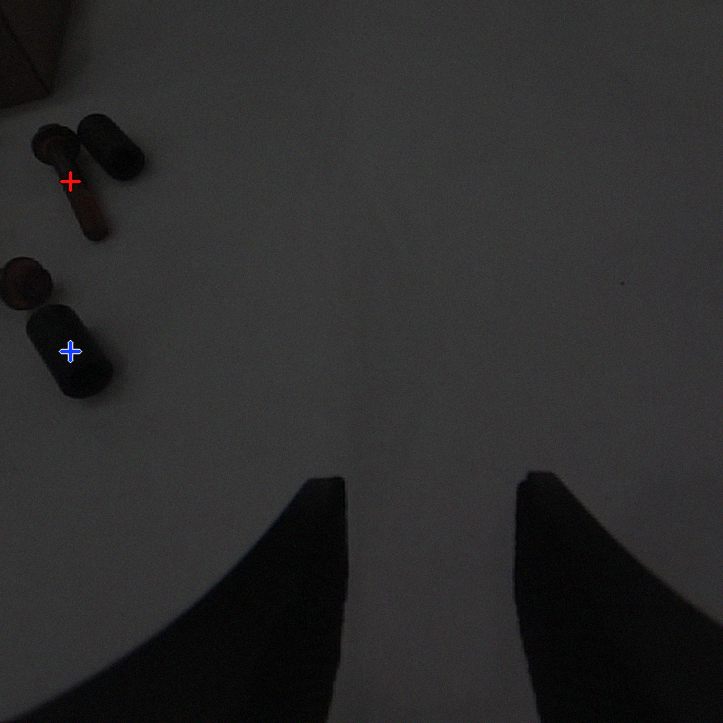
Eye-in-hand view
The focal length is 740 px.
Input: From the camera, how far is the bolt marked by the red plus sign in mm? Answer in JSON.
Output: {"value_mm": 324}
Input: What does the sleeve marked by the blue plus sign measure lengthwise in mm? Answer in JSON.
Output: {"value_mm": 38}
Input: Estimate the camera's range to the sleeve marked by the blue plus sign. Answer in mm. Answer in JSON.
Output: {"value_mm": 251}
